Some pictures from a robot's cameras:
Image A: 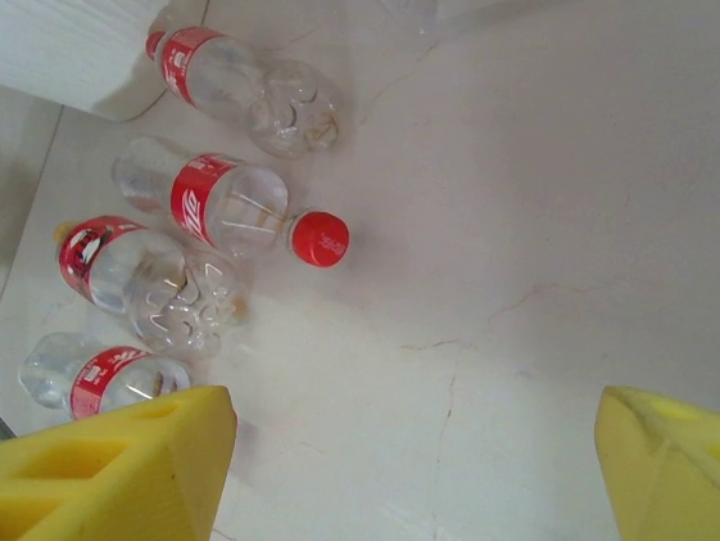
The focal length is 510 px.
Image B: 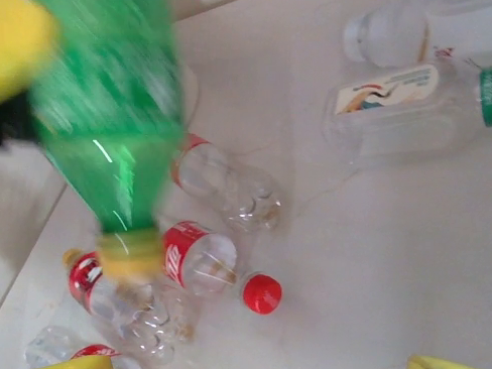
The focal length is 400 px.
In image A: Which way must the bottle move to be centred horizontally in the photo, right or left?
Right
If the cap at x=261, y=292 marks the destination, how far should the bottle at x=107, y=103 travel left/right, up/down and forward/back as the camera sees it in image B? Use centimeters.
Right by 6.1 cm, then down by 9.4 cm, then forward by 15.8 cm
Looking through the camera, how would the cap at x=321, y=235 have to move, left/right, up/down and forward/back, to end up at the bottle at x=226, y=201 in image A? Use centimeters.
Left by 6.3 cm, then up by 2.1 cm, then forward by 3.3 cm
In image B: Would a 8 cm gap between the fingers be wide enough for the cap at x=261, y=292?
Yes
